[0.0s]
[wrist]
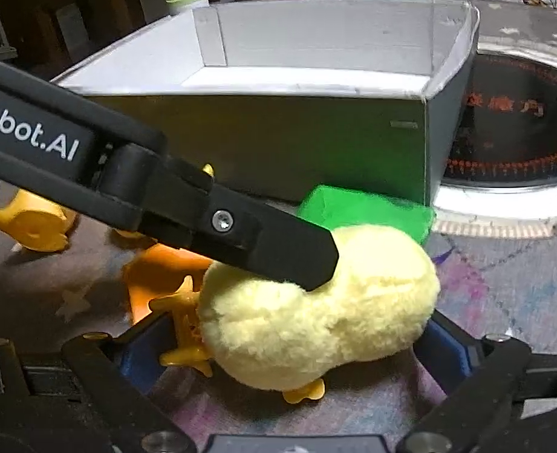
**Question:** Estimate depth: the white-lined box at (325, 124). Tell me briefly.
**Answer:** I'd estimate 20.8 centimetres.

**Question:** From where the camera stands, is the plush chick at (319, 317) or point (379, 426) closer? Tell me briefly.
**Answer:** The plush chick at (319, 317) is nearer.

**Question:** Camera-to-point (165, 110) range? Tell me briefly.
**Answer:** That's 24.8 centimetres.

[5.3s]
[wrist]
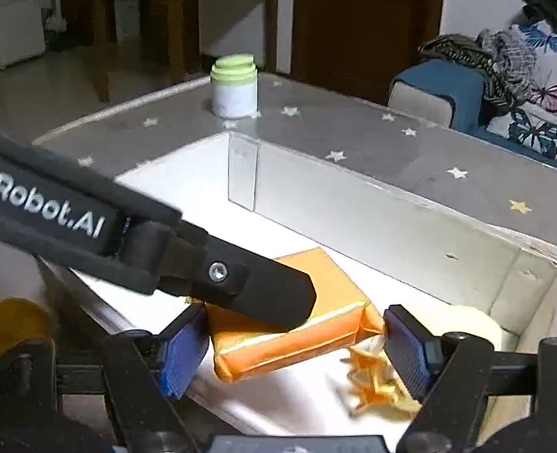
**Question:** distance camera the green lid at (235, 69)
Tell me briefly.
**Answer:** Looks like 55.4 centimetres.

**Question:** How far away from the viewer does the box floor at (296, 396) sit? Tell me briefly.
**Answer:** About 24.0 centimetres from the camera.

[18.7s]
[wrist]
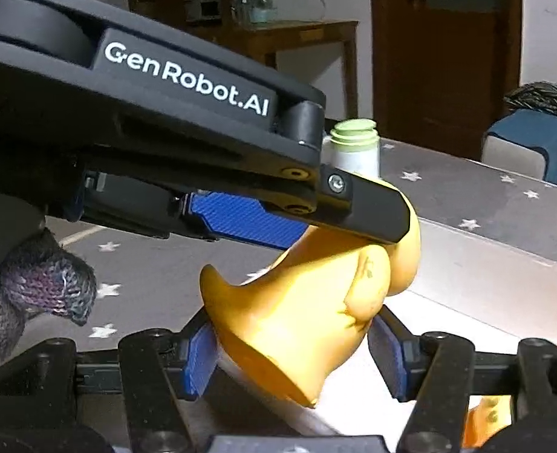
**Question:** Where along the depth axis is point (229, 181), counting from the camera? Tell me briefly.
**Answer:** The depth is 11.0 centimetres.

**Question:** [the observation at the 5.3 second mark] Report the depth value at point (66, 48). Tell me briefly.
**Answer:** About 374.6 centimetres from the camera.

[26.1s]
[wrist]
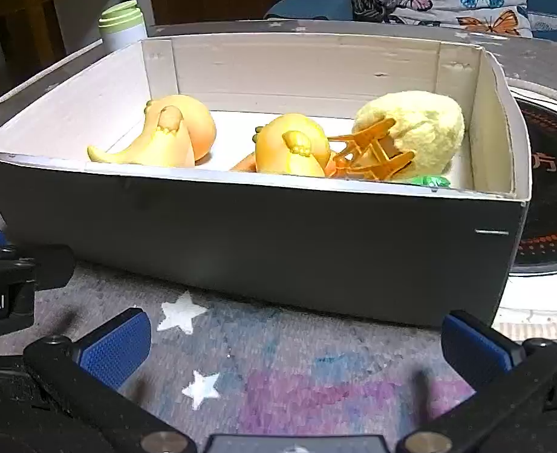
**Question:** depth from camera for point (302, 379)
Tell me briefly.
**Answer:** I'd estimate 17.5 centimetres.

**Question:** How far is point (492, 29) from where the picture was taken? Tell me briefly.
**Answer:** 131.3 centimetres from the camera.

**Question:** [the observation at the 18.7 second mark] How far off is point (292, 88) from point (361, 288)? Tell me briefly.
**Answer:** Approximately 5.9 centimetres.

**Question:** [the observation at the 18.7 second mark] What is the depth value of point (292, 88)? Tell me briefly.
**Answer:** Roughly 9.6 centimetres from the viewpoint.

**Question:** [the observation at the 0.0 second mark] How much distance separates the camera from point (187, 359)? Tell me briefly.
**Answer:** Approximately 13.0 centimetres.

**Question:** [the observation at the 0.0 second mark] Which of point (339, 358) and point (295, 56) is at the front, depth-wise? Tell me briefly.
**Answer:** That would be point (339, 358).

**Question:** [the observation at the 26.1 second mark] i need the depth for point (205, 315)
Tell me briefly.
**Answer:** Approximately 20.7 centimetres.

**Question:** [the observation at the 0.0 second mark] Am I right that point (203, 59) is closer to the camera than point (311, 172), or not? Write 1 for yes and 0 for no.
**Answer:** 0

